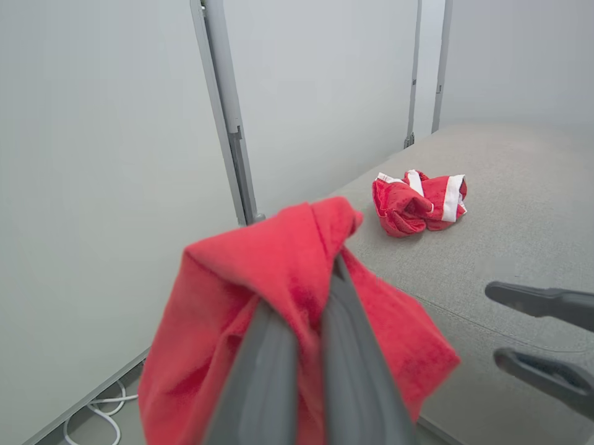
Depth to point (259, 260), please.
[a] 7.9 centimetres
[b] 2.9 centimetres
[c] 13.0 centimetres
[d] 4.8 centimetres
a
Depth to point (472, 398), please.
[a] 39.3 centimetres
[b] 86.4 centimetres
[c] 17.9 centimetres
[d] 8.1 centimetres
a
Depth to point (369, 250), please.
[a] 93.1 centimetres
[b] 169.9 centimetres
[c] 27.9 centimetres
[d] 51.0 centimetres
d
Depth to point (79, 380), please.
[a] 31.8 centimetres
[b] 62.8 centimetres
b
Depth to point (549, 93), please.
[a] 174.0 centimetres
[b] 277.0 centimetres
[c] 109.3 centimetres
c
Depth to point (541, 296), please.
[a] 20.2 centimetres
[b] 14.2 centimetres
b
